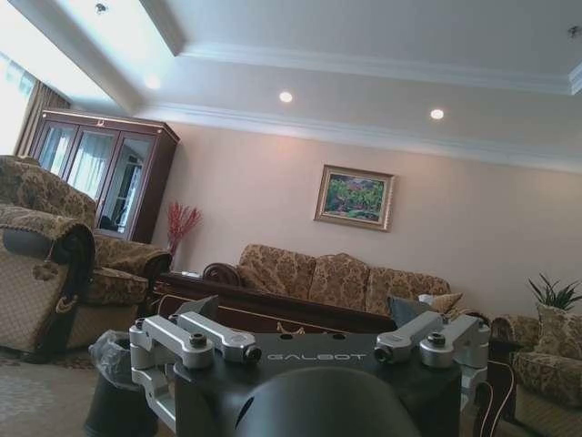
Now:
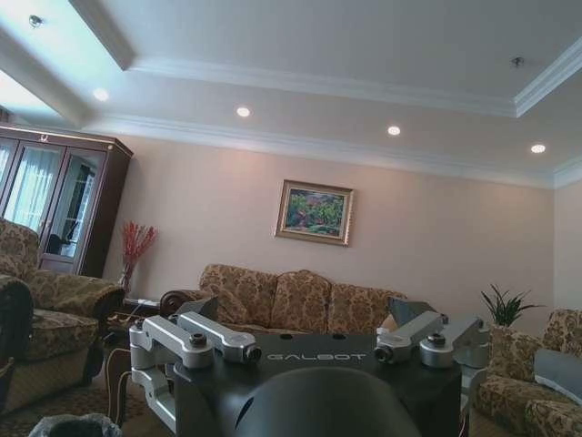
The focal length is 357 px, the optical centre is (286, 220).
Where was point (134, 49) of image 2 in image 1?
[185, 35]
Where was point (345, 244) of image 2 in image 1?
[384, 229]
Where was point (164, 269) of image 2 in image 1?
[205, 249]
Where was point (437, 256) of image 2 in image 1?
[481, 244]
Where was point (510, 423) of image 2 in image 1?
[563, 396]
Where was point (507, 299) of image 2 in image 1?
[558, 289]
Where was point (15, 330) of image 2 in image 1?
[79, 272]
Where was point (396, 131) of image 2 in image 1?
[440, 114]
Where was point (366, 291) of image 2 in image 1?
[405, 275]
